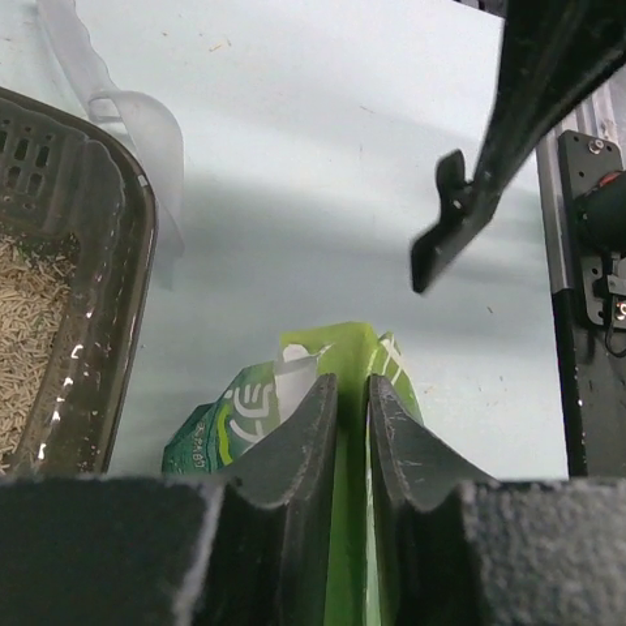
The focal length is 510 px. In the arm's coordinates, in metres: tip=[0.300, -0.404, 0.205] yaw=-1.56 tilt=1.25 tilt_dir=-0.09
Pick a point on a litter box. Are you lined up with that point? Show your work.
Litter box: pixel (29, 175)
Where the gripper would land, going straight down: (350, 377)
Gap right in the picture ≈ -0.135 m
Gap up in the picture ≈ 0.118 m
Picture right, in the arm's axes = (cos(yaw), sin(yaw)) = (cos(-1.56), sin(-1.56)) = (0.011, -1.000)
Picture up, in the arm's axes = (-sin(yaw), cos(yaw)) = (1.000, 0.011)
Move = gap right * picture right + gap up * picture up = -0.135 * (0.011, -1.000) + 0.118 * (1.000, 0.011) = (0.117, 0.136) m
Goal = tip + move = (0.300, -0.404) + (0.117, 0.136) = (0.417, -0.268) m
Length of the move = sqrt(0.117^2 + 0.136^2) = 0.179 m
Lined up (within 0.02 m)? 0.179 >= 0.02, so no
